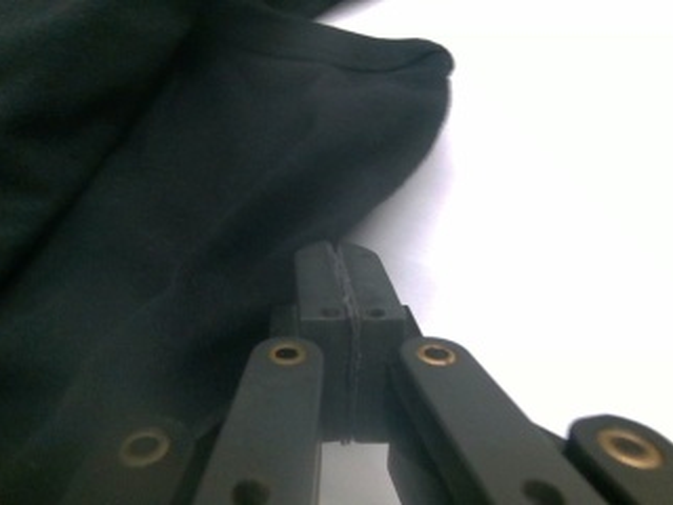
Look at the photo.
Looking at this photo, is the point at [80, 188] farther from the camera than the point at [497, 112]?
Nope
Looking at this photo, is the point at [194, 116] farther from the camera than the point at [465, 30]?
Nope
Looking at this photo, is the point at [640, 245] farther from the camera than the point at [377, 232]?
Yep
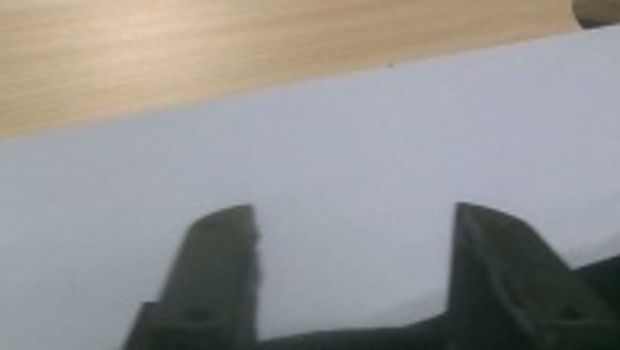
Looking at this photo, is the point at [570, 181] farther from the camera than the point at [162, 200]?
Yep
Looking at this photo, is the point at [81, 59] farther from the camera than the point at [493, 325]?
Yep
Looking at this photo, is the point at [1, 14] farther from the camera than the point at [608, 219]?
Yep
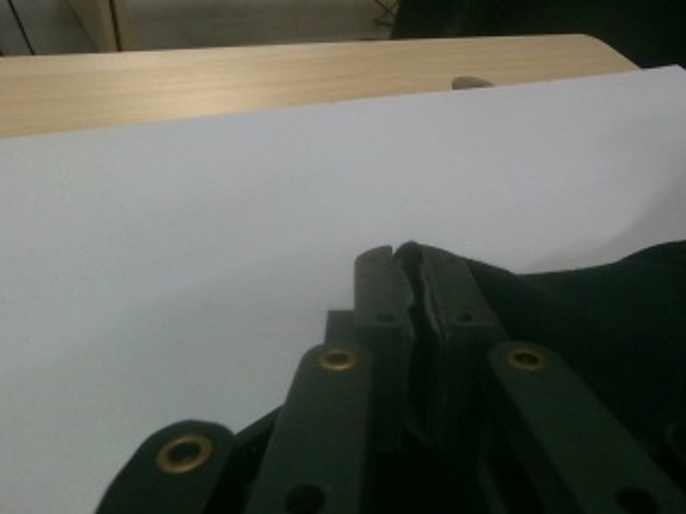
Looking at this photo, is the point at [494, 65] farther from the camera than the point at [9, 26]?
Nope
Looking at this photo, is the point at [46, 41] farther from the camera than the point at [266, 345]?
Yep
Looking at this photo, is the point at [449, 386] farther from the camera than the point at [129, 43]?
Nope
